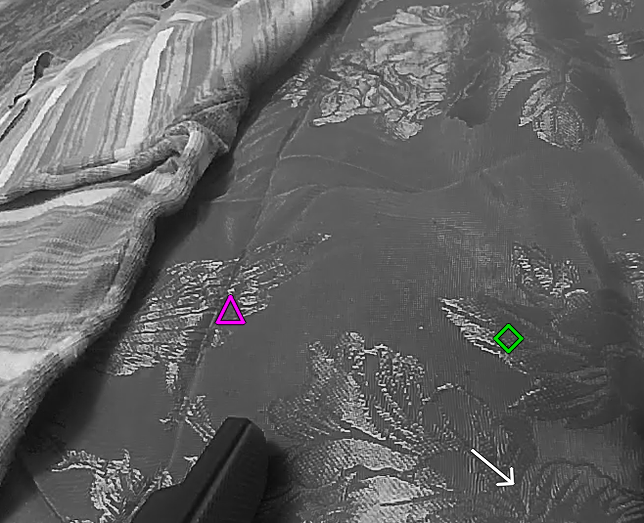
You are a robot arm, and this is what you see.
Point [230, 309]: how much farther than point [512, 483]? 2.1 inches
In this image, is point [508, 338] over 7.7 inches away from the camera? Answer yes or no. No
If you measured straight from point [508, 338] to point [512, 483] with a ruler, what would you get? 1.2 inches
